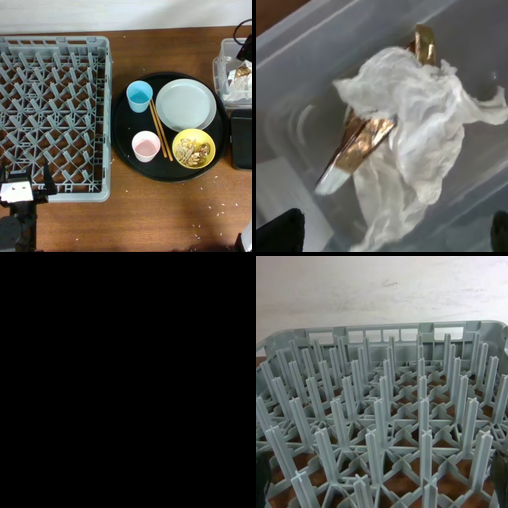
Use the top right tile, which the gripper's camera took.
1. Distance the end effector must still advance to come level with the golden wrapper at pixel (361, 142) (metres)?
Still 0.11 m.
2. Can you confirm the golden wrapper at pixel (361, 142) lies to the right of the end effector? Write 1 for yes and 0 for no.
0
